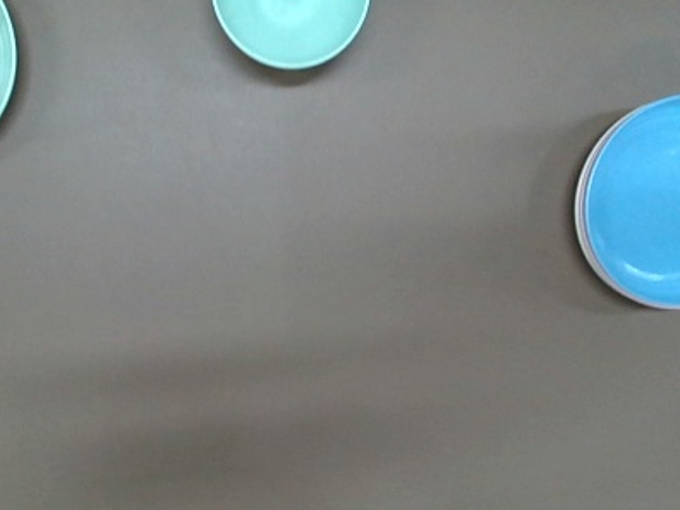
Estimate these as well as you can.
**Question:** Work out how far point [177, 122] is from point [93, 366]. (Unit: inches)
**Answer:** Approximately 9.6 inches

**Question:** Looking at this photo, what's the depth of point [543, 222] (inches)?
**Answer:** Approximately 26.6 inches

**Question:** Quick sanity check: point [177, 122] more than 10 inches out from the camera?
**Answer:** Yes

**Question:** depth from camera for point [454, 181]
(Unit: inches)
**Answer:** Approximately 25.9 inches

